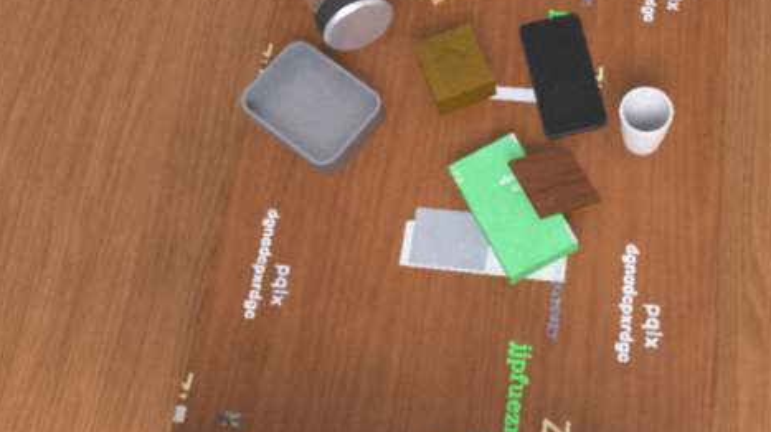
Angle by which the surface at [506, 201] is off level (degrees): 0°
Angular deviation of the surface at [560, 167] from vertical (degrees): 59°
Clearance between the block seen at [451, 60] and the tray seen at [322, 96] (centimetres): 6 cm
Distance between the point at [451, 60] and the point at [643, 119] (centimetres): 22 cm
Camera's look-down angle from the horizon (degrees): 68°
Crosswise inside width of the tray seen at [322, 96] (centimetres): 10 cm
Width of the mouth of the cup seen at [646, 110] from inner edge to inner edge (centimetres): 5 cm
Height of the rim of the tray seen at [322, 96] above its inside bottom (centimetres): 3 cm
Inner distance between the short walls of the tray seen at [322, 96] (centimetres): 13 cm
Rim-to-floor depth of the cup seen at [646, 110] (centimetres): 7 cm
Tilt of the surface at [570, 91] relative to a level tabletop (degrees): 0°
